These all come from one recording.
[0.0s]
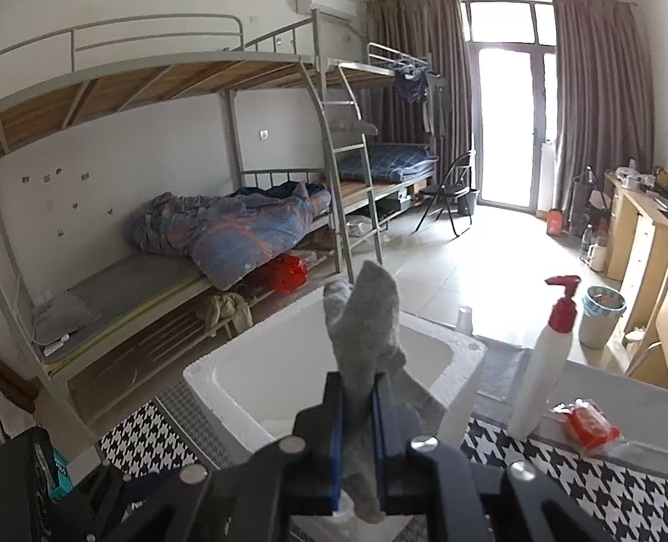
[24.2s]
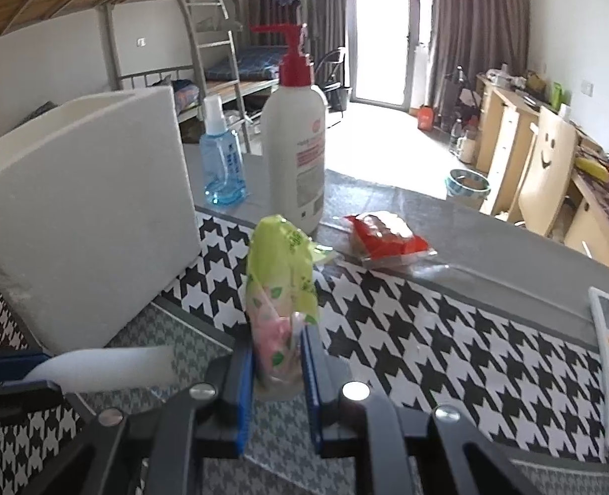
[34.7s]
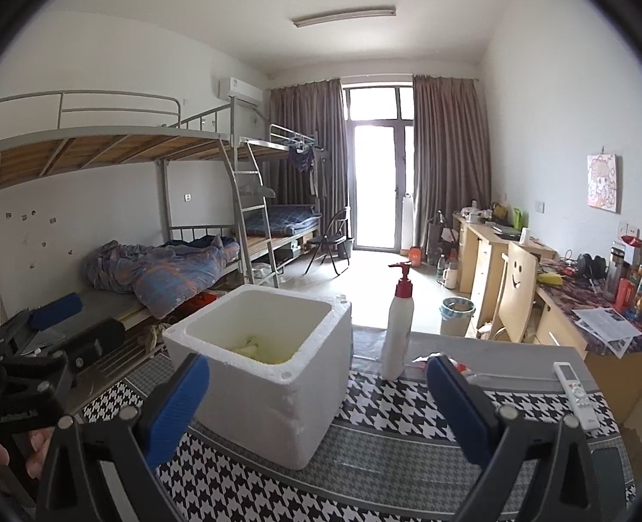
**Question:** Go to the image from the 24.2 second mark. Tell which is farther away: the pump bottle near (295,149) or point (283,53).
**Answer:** Point (283,53) is the farther one.

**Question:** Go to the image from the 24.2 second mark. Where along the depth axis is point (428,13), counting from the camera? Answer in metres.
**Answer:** That's 2.48 m.

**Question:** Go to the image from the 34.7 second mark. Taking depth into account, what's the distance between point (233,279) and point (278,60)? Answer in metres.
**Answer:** It comes to 3.33 m.

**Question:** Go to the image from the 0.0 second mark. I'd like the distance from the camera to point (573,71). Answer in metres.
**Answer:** 2.13 m, roughly.

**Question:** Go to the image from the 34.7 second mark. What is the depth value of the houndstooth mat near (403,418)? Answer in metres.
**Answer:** Looks like 0.31 m.

